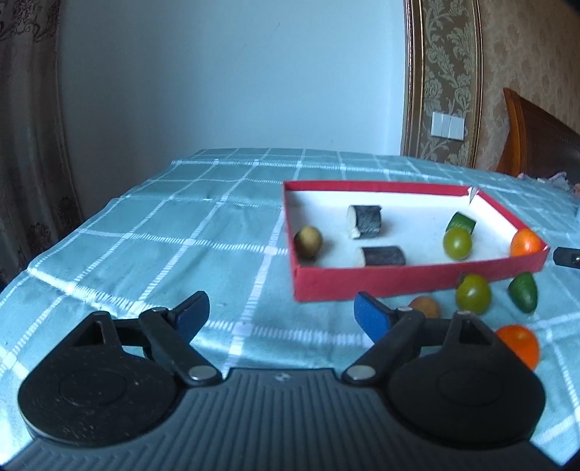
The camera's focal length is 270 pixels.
From the camera's viewpoint, the closer of the spot at pixel (400, 98) and the spot at pixel (304, 207) is the spot at pixel (304, 207).
The spot at pixel (421, 252) has a depth from the camera of 25.1 cm.
Between the spot at pixel (501, 166) and the spot at pixel (169, 179), the lens is nearest to the spot at pixel (169, 179).
From the lens, the spot at pixel (109, 156) is about 76.8 cm away.
The 3D distance between the spot at pixel (169, 179) and the spot at pixel (501, 166) comes to 131.9 cm.
Measured from the camera, the spot at pixel (384, 423) is 4.2 cm away.
The distance from the spot at pixel (400, 98) to the spot at pixel (421, 252) is 73.5 cm.
